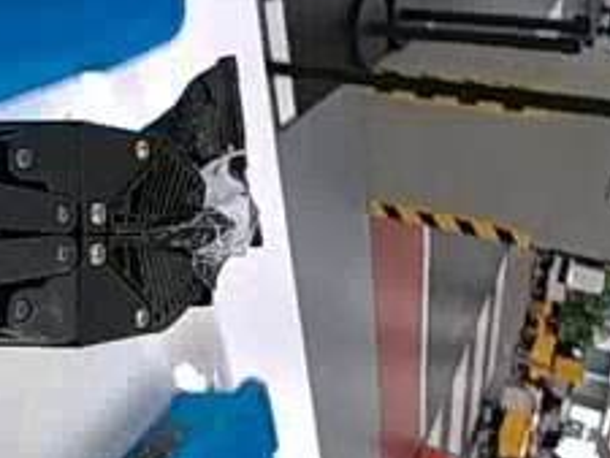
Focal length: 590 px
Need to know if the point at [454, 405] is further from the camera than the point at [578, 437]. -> no
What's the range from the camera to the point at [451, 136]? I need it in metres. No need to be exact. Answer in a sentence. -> It's roughly 2.5 m from the lens.
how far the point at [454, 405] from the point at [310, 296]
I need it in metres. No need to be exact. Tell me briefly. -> ~4.2 m
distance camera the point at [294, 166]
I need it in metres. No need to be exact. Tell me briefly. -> 2.2 m or so.
